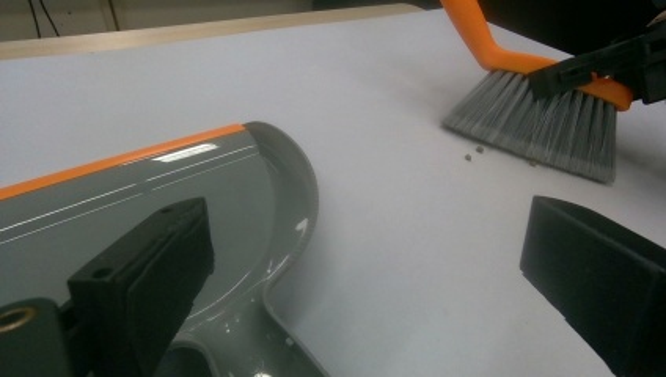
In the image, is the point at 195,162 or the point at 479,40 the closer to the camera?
the point at 195,162

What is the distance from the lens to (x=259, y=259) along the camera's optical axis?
178 mm

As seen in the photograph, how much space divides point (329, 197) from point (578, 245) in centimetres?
15.7

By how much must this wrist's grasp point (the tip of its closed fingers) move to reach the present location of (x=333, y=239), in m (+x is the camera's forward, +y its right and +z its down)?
(0.083, -0.009, 0.022)

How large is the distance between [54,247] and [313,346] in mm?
135

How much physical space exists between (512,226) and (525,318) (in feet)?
0.220

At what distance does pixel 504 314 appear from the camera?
177 millimetres

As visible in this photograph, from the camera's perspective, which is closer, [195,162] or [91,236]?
[91,236]

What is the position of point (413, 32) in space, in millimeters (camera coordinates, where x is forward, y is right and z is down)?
(499, 118, -230)

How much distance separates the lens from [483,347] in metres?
0.162

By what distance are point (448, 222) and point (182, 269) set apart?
0.599ft

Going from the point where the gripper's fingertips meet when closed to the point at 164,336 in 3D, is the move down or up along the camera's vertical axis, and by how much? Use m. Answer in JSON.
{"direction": "down", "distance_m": 0.021}

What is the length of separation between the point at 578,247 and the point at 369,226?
13.7 centimetres

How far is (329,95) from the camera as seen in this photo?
32.2 cm

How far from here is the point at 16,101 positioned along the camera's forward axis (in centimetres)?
24.5

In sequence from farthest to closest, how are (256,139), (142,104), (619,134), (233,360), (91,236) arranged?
(619,134) → (142,104) → (256,139) → (91,236) → (233,360)

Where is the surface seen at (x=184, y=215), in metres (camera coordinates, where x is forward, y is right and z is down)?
(0.075, -0.033, 0.006)

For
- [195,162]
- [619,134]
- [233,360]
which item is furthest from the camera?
[619,134]

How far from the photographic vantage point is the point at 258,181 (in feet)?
0.723

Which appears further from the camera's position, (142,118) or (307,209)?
(142,118)

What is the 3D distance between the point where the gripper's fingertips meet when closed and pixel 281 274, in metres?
0.073

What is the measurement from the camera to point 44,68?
0.925 feet

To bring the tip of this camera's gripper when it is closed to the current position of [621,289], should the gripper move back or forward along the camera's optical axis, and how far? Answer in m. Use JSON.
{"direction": "back", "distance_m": 0.047}

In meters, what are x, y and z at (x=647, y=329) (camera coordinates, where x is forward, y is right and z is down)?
(0.061, 0.057, 0.025)

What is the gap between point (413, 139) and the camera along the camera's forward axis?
0.287 meters

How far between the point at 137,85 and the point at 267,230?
19.1 cm

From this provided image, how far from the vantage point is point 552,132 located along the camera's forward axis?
0.920 ft
